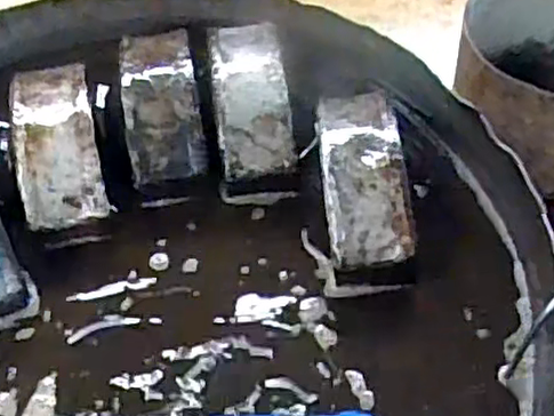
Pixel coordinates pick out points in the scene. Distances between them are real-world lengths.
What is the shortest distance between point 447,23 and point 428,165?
669mm

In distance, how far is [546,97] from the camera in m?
0.92

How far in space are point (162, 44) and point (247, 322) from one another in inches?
9.91

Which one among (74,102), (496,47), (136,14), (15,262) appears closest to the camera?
(15,262)

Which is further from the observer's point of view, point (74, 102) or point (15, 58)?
point (15, 58)

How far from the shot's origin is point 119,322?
22.10 inches

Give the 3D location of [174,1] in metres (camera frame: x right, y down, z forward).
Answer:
(-0.092, -0.184, 0.683)

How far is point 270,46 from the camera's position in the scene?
64.0 centimetres

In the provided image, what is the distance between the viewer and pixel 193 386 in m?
0.53

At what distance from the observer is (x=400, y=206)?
55.2 centimetres

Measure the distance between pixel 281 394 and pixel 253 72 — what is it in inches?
10.12

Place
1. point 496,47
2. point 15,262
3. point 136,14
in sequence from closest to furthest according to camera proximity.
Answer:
point 15,262 → point 136,14 → point 496,47

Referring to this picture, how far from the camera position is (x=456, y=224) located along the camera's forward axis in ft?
2.04

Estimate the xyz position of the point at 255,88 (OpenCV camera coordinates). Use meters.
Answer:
(-0.017, -0.095, 0.613)

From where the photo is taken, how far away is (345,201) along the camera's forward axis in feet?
1.83

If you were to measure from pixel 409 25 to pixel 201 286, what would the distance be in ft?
2.52

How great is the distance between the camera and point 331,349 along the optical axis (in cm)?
54.9

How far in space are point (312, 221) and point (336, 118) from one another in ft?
0.27

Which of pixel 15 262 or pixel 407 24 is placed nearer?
pixel 15 262

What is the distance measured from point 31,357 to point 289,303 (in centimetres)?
19.1

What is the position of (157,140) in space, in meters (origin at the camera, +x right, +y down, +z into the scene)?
(-0.094, -0.054, 0.603)

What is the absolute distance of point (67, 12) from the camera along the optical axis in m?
0.69
